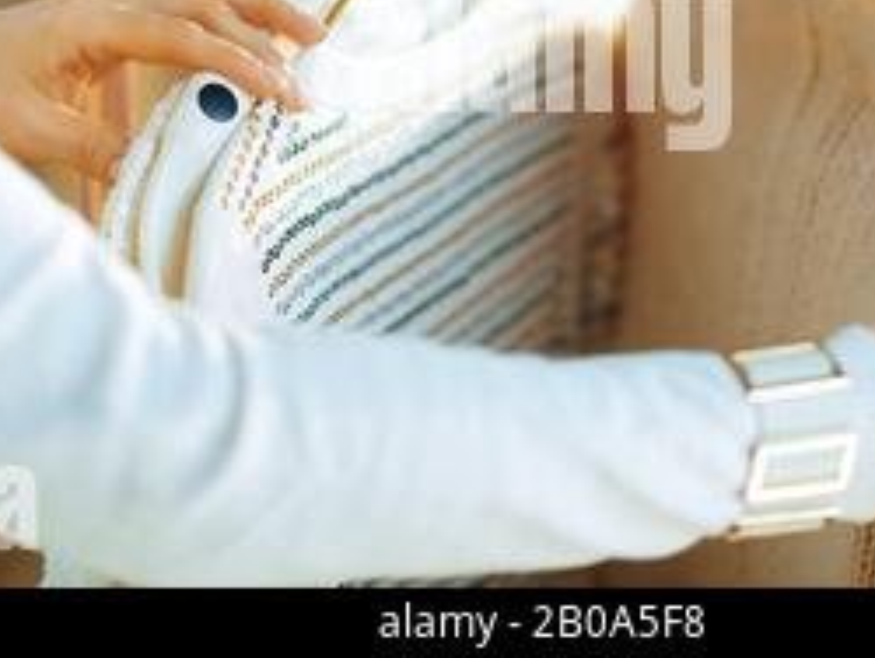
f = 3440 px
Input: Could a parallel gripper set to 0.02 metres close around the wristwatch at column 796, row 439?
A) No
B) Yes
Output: A
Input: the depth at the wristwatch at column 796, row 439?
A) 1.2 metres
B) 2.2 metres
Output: A
